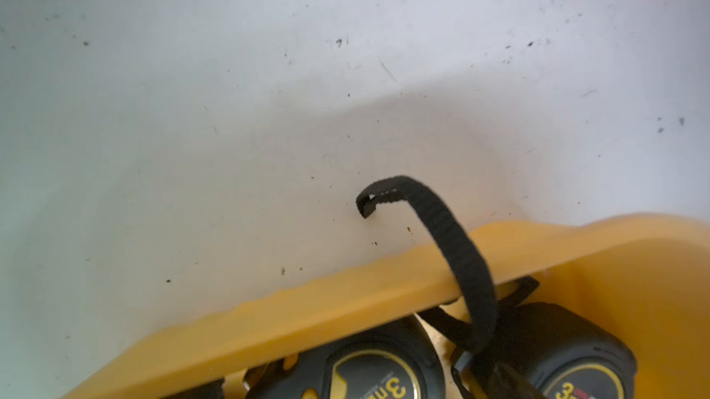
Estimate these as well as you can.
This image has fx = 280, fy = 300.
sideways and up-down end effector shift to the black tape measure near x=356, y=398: right 0.0 centimeters, down 0.9 centimeters
